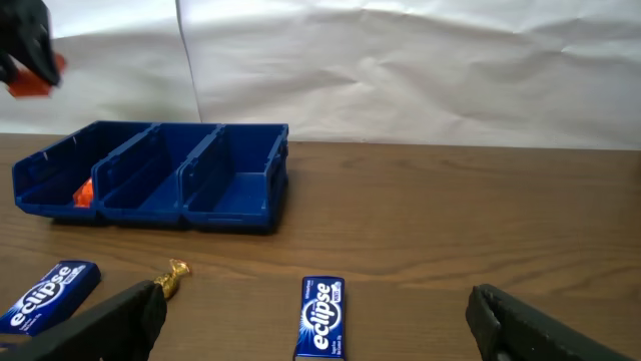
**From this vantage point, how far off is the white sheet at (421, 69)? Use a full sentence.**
Looking through the camera, the white sheet at (421, 69) is about 54.8 centimeters away.

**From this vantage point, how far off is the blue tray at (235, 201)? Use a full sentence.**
The distance between the camera and the blue tray at (235, 201) comes out to 44.9 centimeters.

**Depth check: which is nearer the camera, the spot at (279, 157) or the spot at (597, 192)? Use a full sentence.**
The spot at (279, 157) and the spot at (597, 192) differ in depth, and the closer of them is the spot at (279, 157).

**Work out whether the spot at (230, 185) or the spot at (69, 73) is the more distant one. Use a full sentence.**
From the camera's viewpoint, the farther of the spot at (230, 185) and the spot at (69, 73) is the spot at (69, 73).

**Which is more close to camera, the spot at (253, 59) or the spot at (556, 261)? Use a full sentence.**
Looking at the spot at (253, 59) and the spot at (556, 261), the camera sits closer to the spot at (556, 261).

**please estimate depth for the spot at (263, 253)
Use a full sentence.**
The distance between the camera and the spot at (263, 253) comes out to 36.1 centimeters.

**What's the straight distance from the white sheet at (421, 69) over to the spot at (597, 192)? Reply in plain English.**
Straight-line distance, the white sheet at (421, 69) to the spot at (597, 192): 31.6 centimeters.

